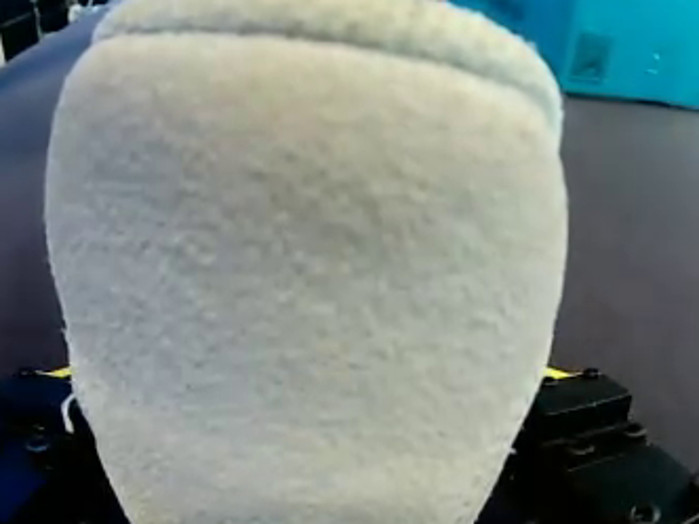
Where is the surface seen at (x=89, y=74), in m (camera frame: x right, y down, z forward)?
(-0.031, -0.021, 0.042)

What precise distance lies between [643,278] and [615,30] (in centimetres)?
27.6

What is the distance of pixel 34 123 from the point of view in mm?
275

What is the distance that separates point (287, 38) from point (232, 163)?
0.01m

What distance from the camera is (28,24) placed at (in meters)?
1.95

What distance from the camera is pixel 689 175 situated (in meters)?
0.26

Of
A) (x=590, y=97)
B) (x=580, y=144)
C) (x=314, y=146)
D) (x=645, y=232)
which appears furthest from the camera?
(x=590, y=97)

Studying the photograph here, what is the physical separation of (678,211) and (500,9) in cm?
33.0

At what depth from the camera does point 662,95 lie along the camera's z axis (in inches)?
14.31

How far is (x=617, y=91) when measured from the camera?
0.36 metres

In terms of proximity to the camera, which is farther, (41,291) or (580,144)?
(580,144)

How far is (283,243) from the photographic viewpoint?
4.6 cm

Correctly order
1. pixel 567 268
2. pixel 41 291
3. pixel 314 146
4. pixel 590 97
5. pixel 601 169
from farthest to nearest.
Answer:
pixel 590 97, pixel 601 169, pixel 567 268, pixel 41 291, pixel 314 146

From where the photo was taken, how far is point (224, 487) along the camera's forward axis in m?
0.05

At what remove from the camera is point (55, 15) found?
2318 mm

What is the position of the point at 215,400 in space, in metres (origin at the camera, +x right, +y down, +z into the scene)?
(-0.016, 0.018, 0.052)

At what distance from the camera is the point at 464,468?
5.9cm

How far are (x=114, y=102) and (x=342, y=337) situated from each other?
0.122 feet

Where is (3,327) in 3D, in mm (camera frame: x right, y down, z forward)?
(-138, 33, 139)

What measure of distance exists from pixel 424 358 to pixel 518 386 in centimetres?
1.7

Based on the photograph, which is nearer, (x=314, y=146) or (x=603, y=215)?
(x=314, y=146)

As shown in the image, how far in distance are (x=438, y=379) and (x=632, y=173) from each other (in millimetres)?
283

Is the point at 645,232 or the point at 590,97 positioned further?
the point at 590,97
